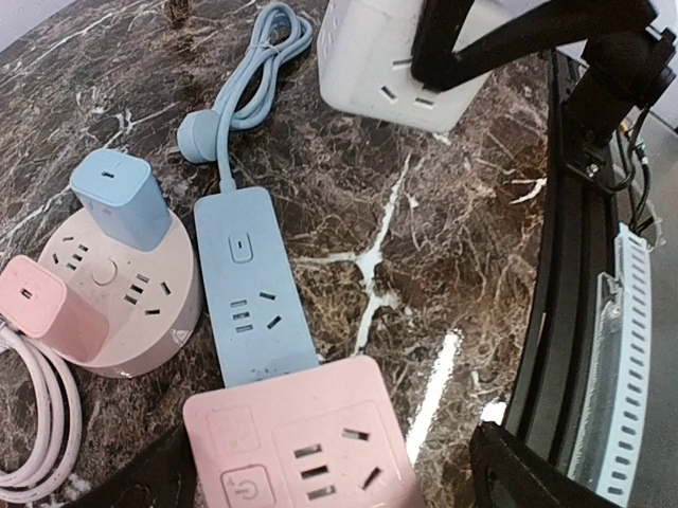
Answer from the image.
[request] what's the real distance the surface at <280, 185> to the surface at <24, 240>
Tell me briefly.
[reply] My estimate is 192 millimeters.
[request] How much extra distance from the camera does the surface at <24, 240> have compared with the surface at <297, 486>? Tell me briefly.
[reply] Around 111 millimeters, I think.
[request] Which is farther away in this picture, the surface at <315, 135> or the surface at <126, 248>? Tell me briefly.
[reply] The surface at <315, 135> is farther.
